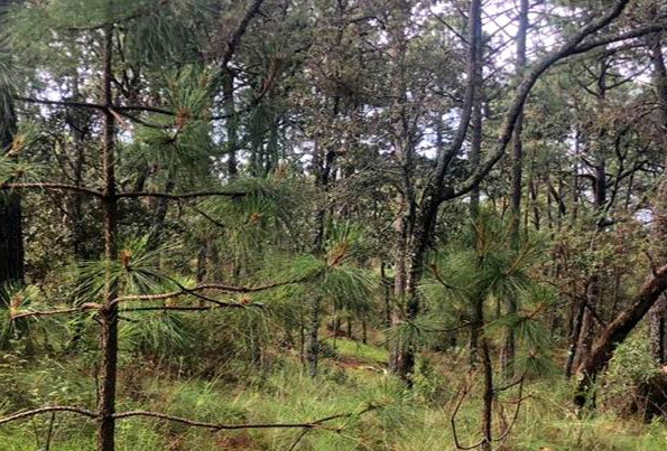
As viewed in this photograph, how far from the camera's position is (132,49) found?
218 cm

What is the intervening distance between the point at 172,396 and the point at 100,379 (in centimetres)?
222

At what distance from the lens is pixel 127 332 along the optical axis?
2.18 meters

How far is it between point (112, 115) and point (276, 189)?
0.62 metres

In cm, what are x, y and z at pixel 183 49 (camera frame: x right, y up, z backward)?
(-54, 62, -227)

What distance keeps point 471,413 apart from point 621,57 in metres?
11.3

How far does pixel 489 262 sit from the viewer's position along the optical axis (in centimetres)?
352

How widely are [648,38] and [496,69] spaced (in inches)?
138

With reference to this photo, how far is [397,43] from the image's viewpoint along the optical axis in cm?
988

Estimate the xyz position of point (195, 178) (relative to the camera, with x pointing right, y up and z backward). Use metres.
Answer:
(-0.51, 0.16, -2.27)

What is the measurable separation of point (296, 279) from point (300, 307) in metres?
0.16

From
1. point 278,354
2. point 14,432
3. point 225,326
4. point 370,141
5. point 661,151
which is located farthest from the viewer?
point 661,151

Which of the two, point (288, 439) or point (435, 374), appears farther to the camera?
point (435, 374)

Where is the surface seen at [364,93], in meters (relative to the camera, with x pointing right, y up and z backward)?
(0.49, 2.05, -10.04)

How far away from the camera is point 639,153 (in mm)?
16317

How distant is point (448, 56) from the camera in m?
10.7

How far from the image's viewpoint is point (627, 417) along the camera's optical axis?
6673mm

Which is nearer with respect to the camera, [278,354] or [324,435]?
[324,435]

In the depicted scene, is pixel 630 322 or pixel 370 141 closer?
pixel 630 322

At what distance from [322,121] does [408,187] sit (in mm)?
1882

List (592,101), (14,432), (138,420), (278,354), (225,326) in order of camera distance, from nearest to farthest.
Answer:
(225,326)
(14,432)
(138,420)
(278,354)
(592,101)

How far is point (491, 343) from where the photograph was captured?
3.90 meters

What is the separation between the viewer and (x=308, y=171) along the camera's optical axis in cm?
1048
